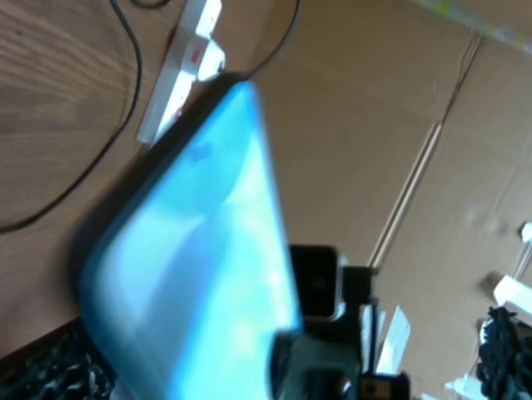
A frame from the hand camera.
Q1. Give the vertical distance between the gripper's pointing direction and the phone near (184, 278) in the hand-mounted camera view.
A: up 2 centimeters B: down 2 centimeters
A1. A

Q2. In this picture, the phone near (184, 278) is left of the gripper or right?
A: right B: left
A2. B

